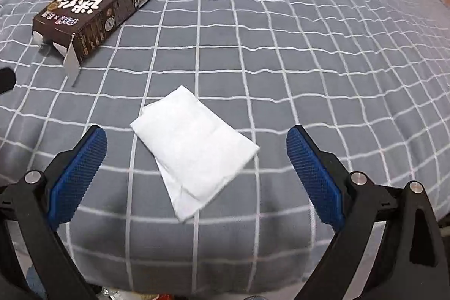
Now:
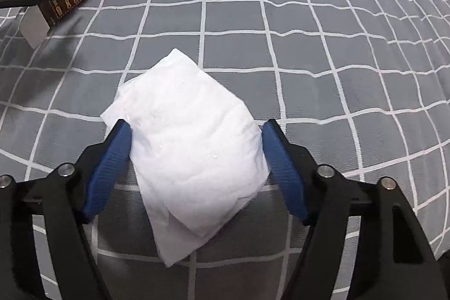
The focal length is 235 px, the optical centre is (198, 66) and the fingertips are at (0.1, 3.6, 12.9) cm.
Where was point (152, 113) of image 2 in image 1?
[167, 127]
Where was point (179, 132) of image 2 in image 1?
[186, 139]
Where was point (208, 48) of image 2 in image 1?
[201, 83]
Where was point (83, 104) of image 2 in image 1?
[115, 120]
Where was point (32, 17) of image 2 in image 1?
[70, 56]
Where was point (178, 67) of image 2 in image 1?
[184, 98]
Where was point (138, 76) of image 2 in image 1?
[156, 101]
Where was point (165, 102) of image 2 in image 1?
[176, 120]
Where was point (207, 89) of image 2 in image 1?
[204, 112]
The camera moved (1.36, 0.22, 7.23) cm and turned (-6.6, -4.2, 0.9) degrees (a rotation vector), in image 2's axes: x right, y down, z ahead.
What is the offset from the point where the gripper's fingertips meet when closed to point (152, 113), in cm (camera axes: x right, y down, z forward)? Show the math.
In image 1: (167, 127)
Lens distortion: small
Corrected for the turn = (167, 127) rotated by (6.6, 4.2, -0.9) degrees = (186, 99)
Disparity in x = 186 − 152 = 34 px
Pixels from centre = 186 − 198 = -12 px
Depth = (focal length × move right − pixels from centre × move ahead) / disparity = (235 × 1.36 − (-12) × 7.23) / 34 = (319.6 − (-86.76)) / 34 = 406.36 / 34 = 12.0 cm
Right of the camera = (x − centre x) × depth / focal length = (152 − 198) × 12.0 / 235 = -2.3 cm
Down from the camera = (y − centre y) × depth / focal length = (113 − 66) × 12.0 / 235 = 2.4 cm
From the fingertips = (right, down, depth) − fingertips = (-2.3, 2.4, 12.0) − (0.1, 3.6, 12.9) = (-2.4, -1.2, -0.9) cm
Between the fingers? maybe
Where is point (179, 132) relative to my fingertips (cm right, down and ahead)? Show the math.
In image 1: (186, 139)
Lens distortion: small
Corrected for the turn = (186, 139) rotated by (6.6, 4.2, -0.9) degrees = (204, 110)
Disparity in x = 204 − 179 = 25 px
Pixels from centre = 204 − 198 = 6 px
Depth = (focal length × move right − pixels from centre × move ahead) / disparity = (235 × 1.36 − 6 × 7.23) / 25 = (319.6 − 43.38) / 25 = 276.22 / 25 = 11.0 cm
Right of the camera = (x − centre x) × depth / focal length = (179 − 198) × 11.0 / 235 = -0.9 cm
Down from the camera = (y − centre y) × depth / focal length = (132 − 66) × 11.0 / 235 = 3.1 cm
From the fingertips = (right, down, depth) − fingertips = (-0.9, 3.1, 11.0) − (0.1, 3.6, 12.9) = (-1.0, -0.5, -1.9) cm
Between the fingers? yes
